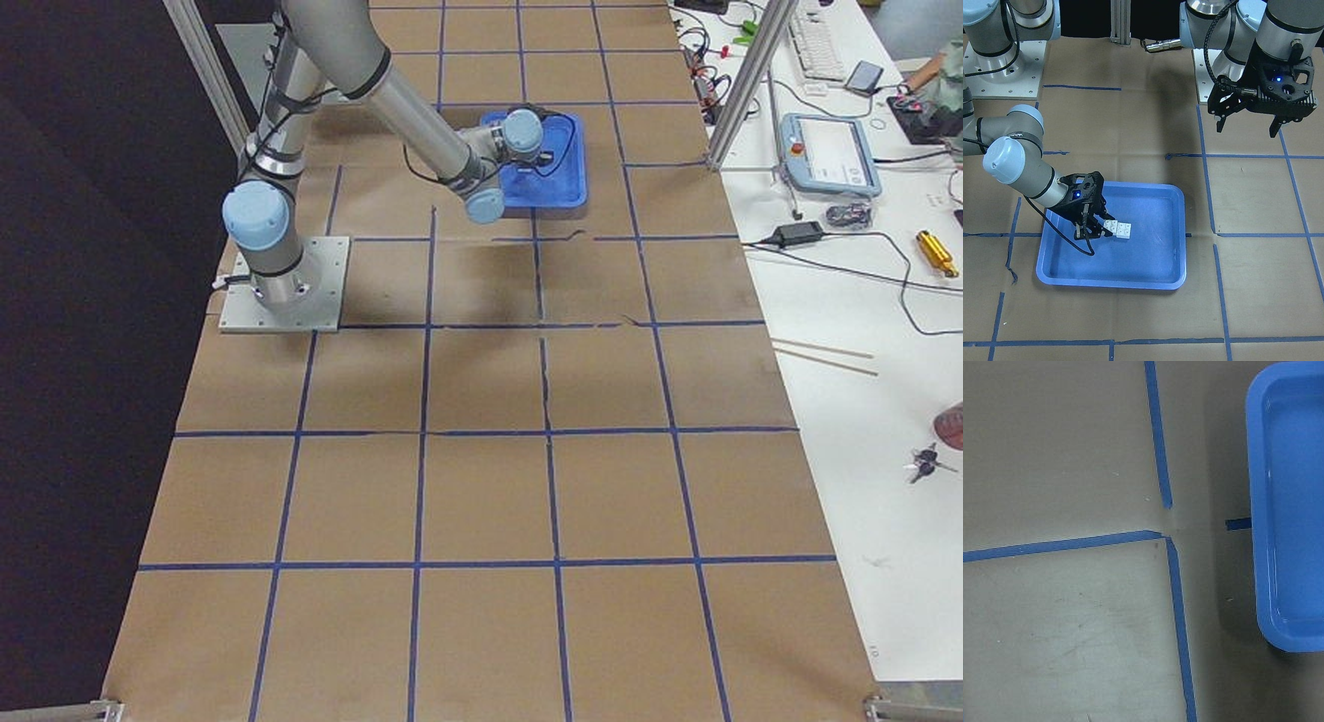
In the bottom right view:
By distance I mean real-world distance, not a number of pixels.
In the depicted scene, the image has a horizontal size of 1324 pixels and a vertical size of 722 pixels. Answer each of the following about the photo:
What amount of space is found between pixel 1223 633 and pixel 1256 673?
0.177 ft

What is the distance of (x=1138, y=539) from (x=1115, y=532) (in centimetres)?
2.3

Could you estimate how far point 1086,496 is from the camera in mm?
475

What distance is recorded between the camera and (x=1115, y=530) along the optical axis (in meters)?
0.47

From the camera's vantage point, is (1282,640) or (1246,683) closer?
(1282,640)

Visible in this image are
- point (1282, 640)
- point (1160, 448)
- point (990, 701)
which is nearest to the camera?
point (1282, 640)

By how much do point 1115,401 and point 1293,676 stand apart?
32.7cm

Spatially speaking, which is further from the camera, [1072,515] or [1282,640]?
[1072,515]

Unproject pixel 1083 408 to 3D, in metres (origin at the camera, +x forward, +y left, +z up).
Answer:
(0.470, 0.058, 0.130)

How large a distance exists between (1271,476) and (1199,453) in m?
0.07

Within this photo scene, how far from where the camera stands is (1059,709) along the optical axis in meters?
0.49

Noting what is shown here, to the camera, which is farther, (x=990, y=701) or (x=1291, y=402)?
(x=990, y=701)

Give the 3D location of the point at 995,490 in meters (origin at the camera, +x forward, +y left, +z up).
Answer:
(0.483, 0.146, 0.050)

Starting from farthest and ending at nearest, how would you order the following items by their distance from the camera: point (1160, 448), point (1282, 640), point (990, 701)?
point (990, 701) > point (1160, 448) > point (1282, 640)

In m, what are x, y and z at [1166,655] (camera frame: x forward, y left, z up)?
(0.476, -0.024, -0.116)

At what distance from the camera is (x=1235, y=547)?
0.46m

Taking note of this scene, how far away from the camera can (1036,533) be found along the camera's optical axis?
481 millimetres

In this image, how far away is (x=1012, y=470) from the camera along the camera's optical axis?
0.48 meters

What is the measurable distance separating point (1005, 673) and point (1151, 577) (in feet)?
0.60

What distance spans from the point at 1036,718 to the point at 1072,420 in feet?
1.00

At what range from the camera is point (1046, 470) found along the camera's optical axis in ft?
1.56

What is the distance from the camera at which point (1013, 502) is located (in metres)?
0.48

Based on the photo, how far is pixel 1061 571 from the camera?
48.1cm
